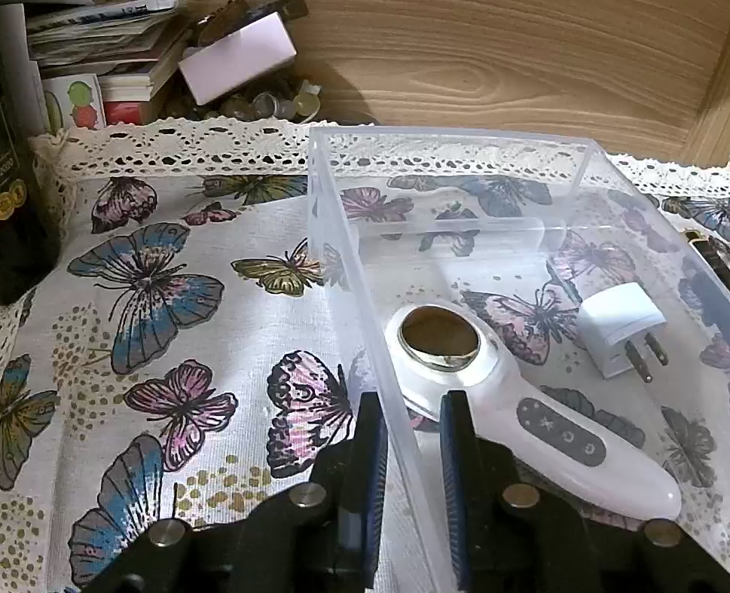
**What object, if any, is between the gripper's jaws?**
The side wall of the clear plastic box

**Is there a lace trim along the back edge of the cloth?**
Yes

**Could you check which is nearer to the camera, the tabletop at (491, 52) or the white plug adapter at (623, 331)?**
the white plug adapter

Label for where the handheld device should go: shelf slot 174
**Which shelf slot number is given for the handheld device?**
174

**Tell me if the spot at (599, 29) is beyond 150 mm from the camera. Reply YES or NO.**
YES

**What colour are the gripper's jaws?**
Black

